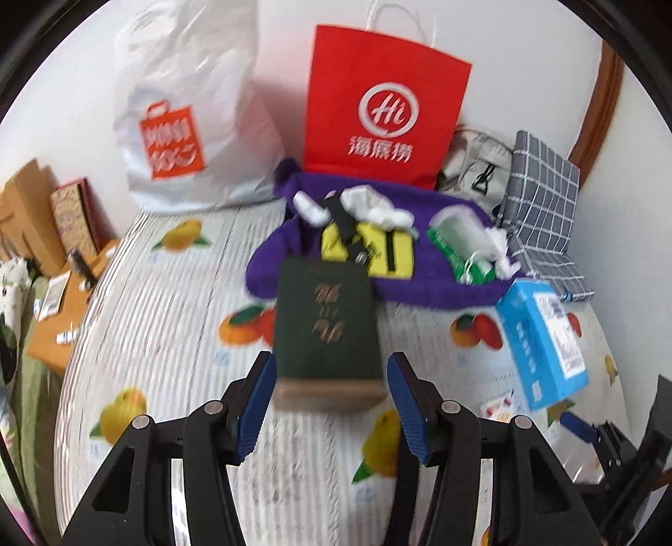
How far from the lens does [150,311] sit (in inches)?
9.11

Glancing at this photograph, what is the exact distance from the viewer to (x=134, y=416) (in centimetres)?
16.3

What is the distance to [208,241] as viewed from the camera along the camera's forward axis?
301 mm

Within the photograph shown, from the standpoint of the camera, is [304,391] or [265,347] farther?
[265,347]

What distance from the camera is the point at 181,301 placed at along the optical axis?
9.68 inches

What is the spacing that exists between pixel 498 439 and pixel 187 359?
0.794 feet

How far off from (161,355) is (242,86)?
0.29 metres

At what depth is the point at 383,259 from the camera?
0.29 metres

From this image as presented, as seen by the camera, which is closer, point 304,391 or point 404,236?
point 304,391

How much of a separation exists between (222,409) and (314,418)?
0.14 metres

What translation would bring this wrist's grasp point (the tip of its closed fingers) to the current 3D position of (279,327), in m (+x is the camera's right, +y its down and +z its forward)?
(-0.037, -0.010, 0.049)

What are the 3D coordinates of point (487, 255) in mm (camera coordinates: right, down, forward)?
(209, -49, 300)

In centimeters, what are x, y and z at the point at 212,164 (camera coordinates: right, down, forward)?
(-14.4, -15.3, 26.0)

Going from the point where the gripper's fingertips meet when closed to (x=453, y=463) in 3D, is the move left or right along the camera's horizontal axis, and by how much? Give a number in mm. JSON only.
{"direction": "right", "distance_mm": 32}

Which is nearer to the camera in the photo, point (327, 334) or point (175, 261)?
point (327, 334)

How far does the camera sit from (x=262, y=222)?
33.8 centimetres

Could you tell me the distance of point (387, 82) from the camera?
0.26m

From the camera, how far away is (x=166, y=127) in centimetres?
20.2

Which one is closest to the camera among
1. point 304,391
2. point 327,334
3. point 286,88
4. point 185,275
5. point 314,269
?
point 304,391

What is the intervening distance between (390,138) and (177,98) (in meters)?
0.29

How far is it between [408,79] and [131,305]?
0.45 metres

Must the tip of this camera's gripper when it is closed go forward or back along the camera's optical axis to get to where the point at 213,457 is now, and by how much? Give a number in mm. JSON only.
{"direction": "back", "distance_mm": 77}

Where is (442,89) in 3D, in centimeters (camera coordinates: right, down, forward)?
(15.8, -28.8, 25.8)

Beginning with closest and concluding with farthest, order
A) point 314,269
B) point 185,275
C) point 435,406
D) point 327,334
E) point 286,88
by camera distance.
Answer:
point 435,406
point 327,334
point 314,269
point 185,275
point 286,88

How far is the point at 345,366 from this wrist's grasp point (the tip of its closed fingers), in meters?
0.04

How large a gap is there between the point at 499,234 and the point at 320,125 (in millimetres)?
312

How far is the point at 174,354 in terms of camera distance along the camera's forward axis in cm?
21.1
